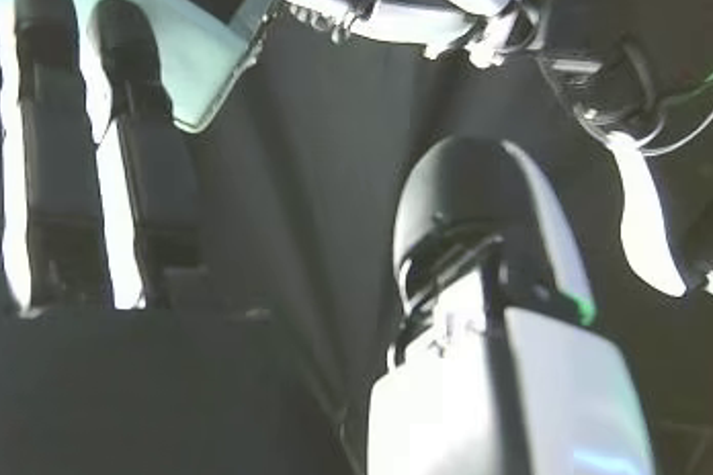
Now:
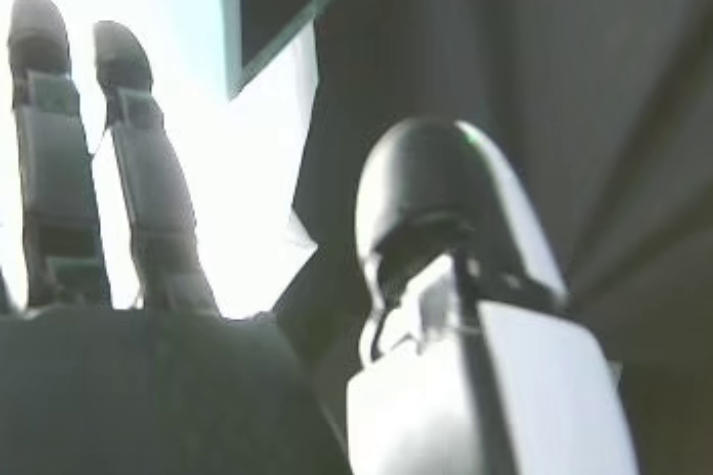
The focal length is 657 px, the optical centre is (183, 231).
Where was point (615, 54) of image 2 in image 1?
[375, 130]
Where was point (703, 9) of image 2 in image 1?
[434, 86]
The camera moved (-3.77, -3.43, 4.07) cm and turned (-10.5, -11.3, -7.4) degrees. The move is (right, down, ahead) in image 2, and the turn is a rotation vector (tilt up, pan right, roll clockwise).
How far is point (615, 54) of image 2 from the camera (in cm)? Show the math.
Same point in image 1: (375, 130)
Lens distortion: too large to triangulate
Depth by eye ≈ 60.7 cm
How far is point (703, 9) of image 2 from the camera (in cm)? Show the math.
Same point in image 1: (434, 86)
Lens distortion: too large to triangulate
Depth by eye ≈ 56.2 cm
